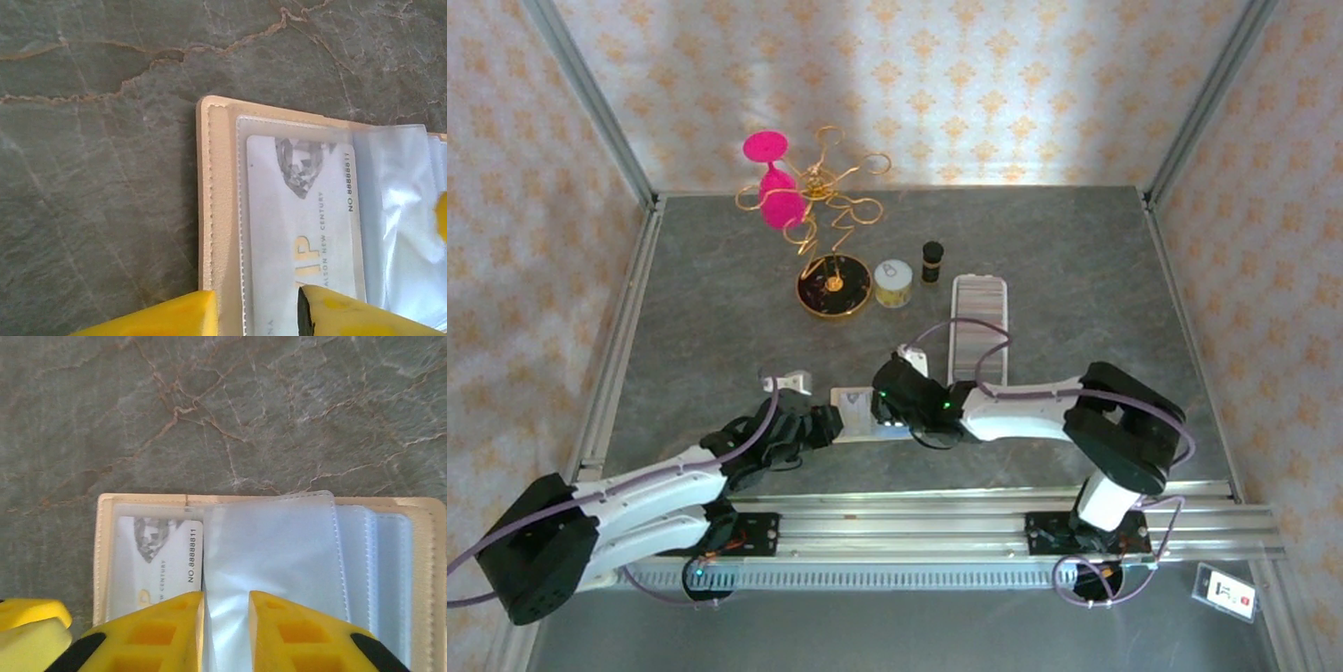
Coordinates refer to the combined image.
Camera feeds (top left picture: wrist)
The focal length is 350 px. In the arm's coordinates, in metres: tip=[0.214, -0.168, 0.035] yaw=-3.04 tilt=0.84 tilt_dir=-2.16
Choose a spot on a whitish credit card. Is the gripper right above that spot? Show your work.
Whitish credit card: pixel (297, 219)
Going straight down, the gripper lands at: (222, 295)
Gap right in the image ≈ 0.030 m
Gap up in the image ≈ 0.023 m
Image right, in the arm's axes = (cos(yaw), sin(yaw)) = (cos(-3.04), sin(-3.04)) = (-0.995, -0.101)
Image up, in the arm's axes = (-sin(yaw), cos(yaw)) = (0.101, -0.995)
Move = gap right · image right + gap up · image up = 0.030 · (-0.995, -0.101) + 0.023 · (0.101, -0.995) = (-0.028, -0.026) m
Goal = tip + move = (0.214, -0.168) + (-0.028, -0.026) = (0.186, -0.194) m
Length of the move = √((-0.028)² + (-0.026)²) = 0.038 m
Lined up (within 0.02 m)? 0.038 ≥ 0.02, so no
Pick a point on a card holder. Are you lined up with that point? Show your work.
Card holder: pixel (206, 228)
Going straight down, the gripper lands at: (222, 295)
Gap right in the image ≈ -0.005 m
Gap up in the image ≈ 0.021 m
Image right, in the arm's axes = (cos(yaw), sin(yaw)) = (cos(-3.04), sin(-3.04)) = (-0.995, -0.101)
Image up, in the arm's axes = (-sin(yaw), cos(yaw)) = (0.101, -0.995)
Move = gap right · image right + gap up · image up = -0.005 · (-0.995, -0.101) + 0.021 · (0.101, -0.995) = (0.007, -0.020) m
Goal = tip + move = (0.214, -0.168) + (0.007, -0.020) = (0.221, -0.188) m
Length of the move = √(0.007² + (-0.020)²) = 0.021 m
Lined up (within 0.02 m)? 0.021 ≥ 0.02, so no
